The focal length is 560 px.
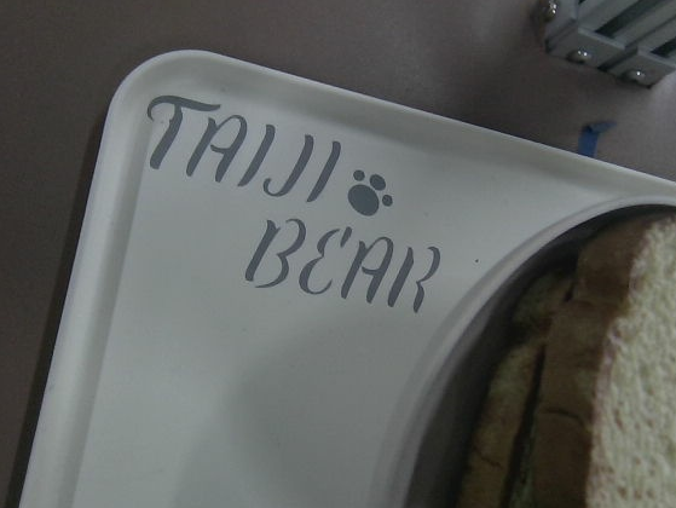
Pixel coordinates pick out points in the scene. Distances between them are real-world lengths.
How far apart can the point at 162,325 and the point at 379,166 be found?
114mm

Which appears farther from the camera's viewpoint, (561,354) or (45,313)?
(45,313)

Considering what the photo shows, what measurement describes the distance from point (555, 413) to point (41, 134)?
0.202m

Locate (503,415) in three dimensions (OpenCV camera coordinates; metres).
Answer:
(0.044, 0.043, 0.150)

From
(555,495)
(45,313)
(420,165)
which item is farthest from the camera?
(420,165)

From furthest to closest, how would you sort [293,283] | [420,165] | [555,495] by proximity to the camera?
[420,165] > [293,283] > [555,495]

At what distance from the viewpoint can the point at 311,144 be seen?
24.2cm

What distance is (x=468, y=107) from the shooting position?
0.266 metres

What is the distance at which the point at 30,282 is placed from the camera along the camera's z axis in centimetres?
20.6

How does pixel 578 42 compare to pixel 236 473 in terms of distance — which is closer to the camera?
pixel 236 473

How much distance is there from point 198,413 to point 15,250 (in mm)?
92

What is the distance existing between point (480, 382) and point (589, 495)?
0.044m

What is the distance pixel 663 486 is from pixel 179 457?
0.528 ft

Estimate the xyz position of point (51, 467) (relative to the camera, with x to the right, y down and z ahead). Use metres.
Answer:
(-0.103, 0.076, 0.197)

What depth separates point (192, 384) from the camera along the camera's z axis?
21.8cm

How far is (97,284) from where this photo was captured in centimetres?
21.1

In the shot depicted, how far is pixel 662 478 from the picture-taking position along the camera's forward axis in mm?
141

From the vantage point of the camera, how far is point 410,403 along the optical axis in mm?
174

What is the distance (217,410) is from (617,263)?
0.500ft

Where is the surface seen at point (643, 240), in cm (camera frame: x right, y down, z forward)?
(7.9, -0.4, 14.7)

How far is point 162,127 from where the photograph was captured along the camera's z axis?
0.742 feet

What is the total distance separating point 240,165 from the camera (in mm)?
233

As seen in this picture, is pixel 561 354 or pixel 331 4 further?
pixel 331 4
